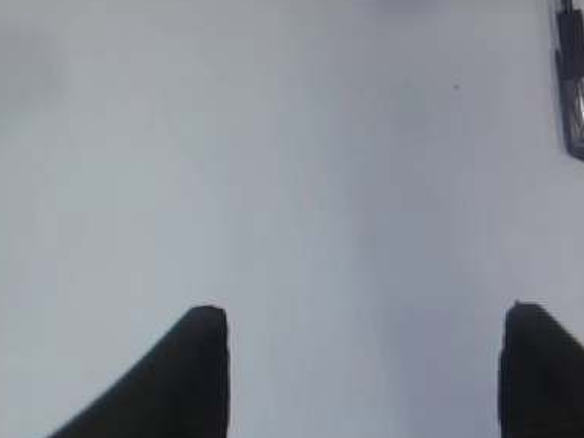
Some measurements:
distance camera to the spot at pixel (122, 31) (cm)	30.7
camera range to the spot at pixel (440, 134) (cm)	32.1
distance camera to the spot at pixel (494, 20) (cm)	31.7
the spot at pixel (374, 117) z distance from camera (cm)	31.8
